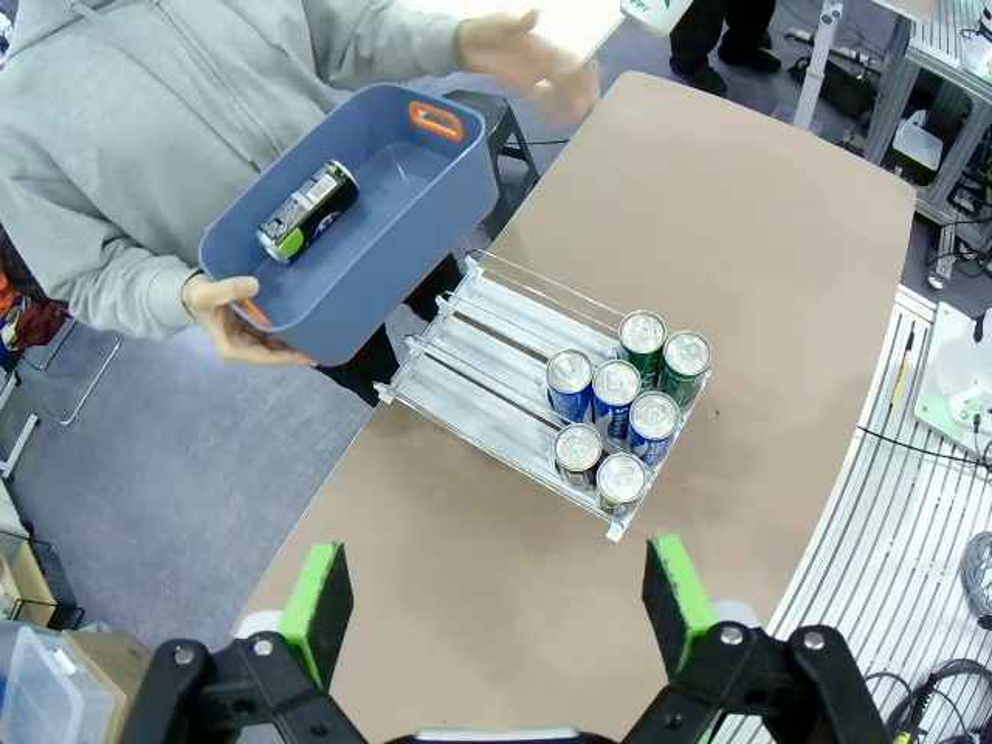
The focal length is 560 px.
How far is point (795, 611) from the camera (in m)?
0.679
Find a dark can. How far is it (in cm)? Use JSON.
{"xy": [329, 192], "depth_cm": 56.7}
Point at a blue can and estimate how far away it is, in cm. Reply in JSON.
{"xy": [569, 368], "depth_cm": 59.3}
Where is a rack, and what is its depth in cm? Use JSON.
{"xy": [470, 375], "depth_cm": 75.7}
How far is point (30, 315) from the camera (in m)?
1.671
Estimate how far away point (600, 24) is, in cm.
102.5
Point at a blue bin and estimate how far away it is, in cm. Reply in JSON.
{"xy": [414, 151], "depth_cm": 63.2}
